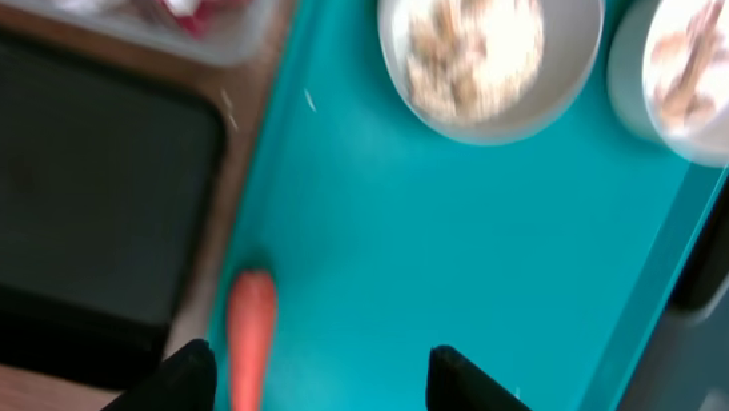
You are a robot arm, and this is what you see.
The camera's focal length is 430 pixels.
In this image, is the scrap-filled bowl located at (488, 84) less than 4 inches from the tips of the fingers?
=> nope
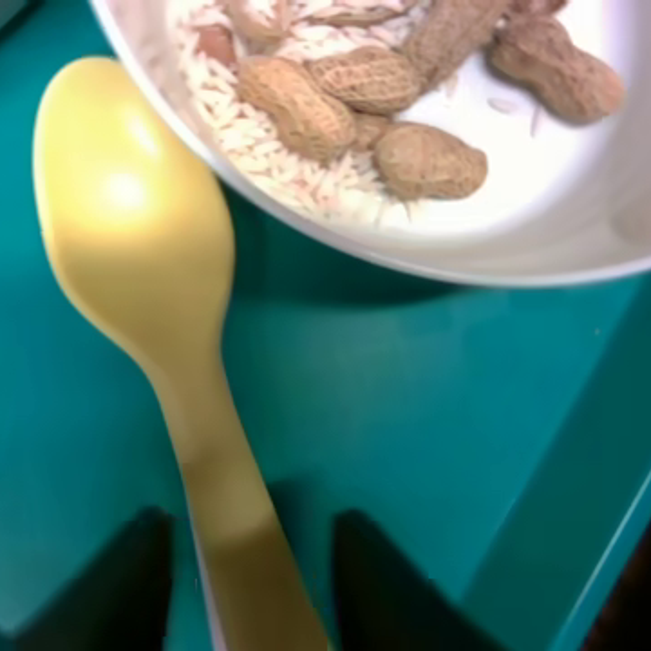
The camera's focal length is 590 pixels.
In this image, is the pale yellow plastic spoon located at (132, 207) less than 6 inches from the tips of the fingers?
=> yep
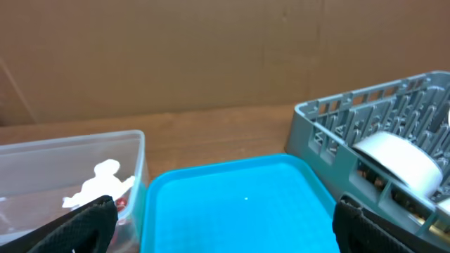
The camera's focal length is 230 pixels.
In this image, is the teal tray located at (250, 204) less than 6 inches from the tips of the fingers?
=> nope
